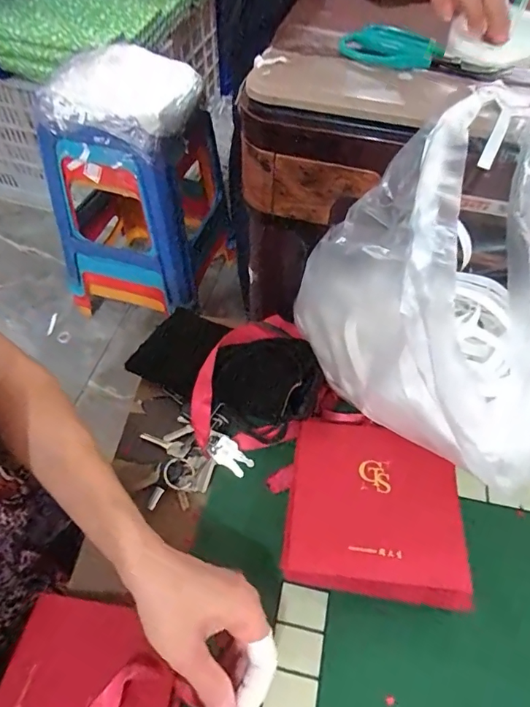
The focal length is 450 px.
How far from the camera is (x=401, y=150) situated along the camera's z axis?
365 millimetres

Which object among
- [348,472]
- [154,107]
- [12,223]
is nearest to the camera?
[348,472]

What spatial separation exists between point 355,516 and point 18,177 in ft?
4.86

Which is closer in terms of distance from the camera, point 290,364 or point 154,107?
point 290,364

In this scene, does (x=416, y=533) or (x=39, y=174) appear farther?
(x=39, y=174)

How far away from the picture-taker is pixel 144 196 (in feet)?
2.94

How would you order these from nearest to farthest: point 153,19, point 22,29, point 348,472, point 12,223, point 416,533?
point 416,533
point 348,472
point 22,29
point 153,19
point 12,223

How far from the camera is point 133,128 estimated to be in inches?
31.76

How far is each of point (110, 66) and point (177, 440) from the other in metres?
0.75

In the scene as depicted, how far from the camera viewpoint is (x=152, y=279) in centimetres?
105.0

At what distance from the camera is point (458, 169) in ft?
0.92

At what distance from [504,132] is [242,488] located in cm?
37.8

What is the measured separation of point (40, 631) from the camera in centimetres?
36.1

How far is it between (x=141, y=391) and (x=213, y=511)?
156mm

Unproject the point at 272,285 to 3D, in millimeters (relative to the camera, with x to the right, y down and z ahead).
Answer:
(10, -87, 583)

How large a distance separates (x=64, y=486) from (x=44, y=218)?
1327 mm

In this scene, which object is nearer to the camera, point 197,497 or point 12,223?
point 197,497

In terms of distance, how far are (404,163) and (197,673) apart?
399mm

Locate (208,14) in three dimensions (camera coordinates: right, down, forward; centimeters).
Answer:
(-20.5, -122.8, 163.9)

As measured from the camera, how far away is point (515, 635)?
379mm

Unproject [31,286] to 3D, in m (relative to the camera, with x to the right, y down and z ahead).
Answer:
(-0.644, -0.184, 1.249)

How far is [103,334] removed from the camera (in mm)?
1177

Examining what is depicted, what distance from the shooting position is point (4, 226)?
1435 mm
